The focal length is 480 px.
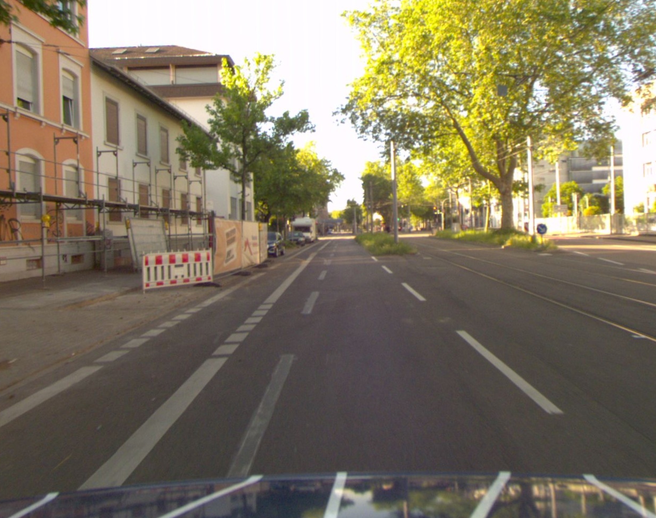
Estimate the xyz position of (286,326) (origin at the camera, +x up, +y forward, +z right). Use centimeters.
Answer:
(-115, 852, -71)

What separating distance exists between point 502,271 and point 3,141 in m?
15.5

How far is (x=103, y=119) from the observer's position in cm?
1901

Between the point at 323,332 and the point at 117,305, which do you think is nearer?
the point at 323,332

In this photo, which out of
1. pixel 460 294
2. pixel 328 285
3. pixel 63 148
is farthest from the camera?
pixel 63 148

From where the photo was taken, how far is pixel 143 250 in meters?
17.6

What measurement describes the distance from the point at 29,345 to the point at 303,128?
16932 millimetres

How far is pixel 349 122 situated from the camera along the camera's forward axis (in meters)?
38.9

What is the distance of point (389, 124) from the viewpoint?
3547 cm

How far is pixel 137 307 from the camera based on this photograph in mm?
11200

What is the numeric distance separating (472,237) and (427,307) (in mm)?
30750

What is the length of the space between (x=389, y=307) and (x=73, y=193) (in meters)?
13.1

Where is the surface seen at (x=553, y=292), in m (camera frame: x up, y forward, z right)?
(-0.75, 11.02, 5.21)

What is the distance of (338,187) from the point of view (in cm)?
5915

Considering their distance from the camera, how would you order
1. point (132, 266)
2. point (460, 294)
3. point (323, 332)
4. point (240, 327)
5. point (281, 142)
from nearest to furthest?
1. point (323, 332)
2. point (240, 327)
3. point (460, 294)
4. point (132, 266)
5. point (281, 142)

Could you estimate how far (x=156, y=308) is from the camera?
1097cm

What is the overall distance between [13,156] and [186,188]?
14.6m

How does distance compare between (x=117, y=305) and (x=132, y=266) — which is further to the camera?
(x=132, y=266)

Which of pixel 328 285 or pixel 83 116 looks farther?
pixel 83 116

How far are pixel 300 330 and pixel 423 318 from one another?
2.21m

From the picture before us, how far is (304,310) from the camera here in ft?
32.5

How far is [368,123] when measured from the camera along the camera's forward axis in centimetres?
3401

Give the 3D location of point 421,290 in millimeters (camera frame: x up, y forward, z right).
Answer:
(-779, 12011, 2337)
